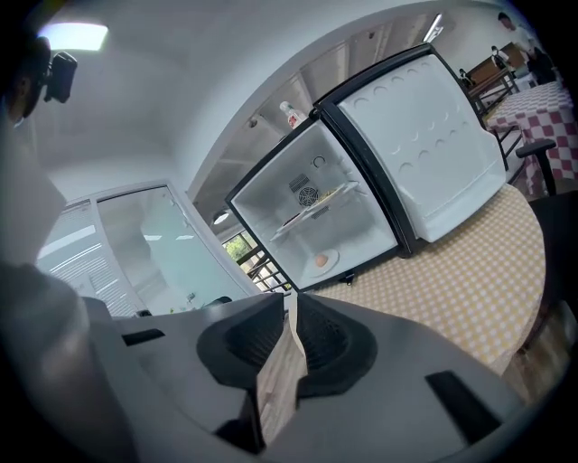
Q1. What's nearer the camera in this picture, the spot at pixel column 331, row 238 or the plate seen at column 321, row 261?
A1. the plate seen at column 321, row 261

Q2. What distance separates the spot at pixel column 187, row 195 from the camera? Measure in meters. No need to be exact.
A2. 1.67 meters

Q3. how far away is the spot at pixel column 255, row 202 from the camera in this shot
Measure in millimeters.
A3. 552 millimeters

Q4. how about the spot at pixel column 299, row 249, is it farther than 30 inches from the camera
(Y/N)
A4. N

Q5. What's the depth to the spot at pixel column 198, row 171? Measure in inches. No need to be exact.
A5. 57 inches

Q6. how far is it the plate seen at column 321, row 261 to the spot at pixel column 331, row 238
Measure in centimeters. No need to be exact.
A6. 15 centimeters

